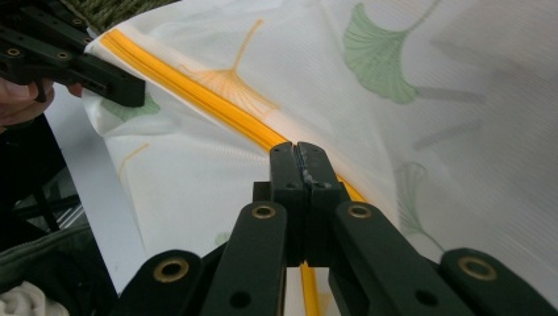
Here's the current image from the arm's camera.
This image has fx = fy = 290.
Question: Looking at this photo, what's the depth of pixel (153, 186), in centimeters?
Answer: 20.1 centimeters

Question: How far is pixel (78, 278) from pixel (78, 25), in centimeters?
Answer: 25.5 centimeters

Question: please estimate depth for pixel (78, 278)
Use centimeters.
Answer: 30.1 centimeters

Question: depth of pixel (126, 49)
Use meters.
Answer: 0.187 meters

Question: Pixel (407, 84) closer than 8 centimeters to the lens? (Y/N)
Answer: N

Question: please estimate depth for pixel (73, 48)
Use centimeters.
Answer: 18.7 centimeters

